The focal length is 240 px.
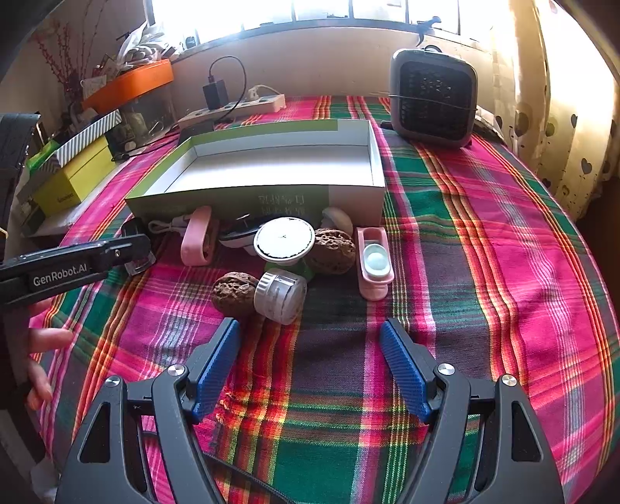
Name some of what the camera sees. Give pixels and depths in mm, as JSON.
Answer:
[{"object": "walnut", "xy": [235, 293], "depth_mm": 120}, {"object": "round white lid", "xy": [284, 239], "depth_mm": 128}, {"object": "black heater", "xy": [434, 97], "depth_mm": 212}]

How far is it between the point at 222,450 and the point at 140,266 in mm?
154

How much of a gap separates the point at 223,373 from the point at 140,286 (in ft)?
0.401

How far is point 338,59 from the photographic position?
0.424 metres

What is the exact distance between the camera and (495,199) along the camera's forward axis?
184 millimetres

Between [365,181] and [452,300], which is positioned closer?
[452,300]

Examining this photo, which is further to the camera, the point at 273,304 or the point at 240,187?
the point at 240,187

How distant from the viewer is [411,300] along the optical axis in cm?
13.0

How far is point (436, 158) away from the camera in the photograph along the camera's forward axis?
237 millimetres

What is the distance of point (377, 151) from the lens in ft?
0.588

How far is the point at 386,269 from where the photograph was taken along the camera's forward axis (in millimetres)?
120

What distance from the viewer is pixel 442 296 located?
0.129 meters

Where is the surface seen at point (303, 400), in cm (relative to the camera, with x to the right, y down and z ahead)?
(-0.3, 6.8, 10.1)

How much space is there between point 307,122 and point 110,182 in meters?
0.392

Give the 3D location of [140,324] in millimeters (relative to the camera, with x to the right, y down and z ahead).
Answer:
(-118, 46, 133)

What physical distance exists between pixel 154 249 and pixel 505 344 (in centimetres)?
27.5

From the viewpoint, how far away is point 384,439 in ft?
0.274

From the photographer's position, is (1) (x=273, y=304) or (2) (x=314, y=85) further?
(2) (x=314, y=85)
